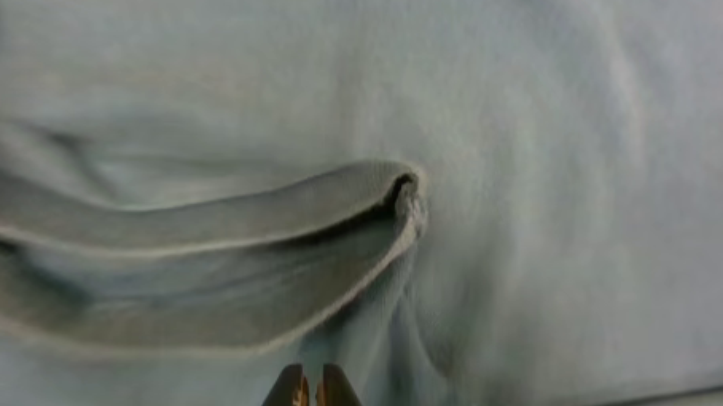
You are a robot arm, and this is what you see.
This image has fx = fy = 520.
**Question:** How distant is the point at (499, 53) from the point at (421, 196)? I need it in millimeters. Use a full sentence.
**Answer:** A string stretched from the point at (421, 196) to the point at (499, 53) would measure 70 millimeters.

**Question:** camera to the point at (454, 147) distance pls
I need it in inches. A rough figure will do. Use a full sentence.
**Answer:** The point at (454, 147) sits 8 inches from the camera.

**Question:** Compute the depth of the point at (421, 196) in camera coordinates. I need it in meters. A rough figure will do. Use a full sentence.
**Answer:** The distance from the camera to the point at (421, 196) is 0.19 meters.

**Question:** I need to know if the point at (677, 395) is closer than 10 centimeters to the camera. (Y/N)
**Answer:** N

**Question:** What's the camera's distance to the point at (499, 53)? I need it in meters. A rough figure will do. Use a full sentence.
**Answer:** The point at (499, 53) is at a depth of 0.21 meters.

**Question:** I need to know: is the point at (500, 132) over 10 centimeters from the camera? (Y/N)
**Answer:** Y

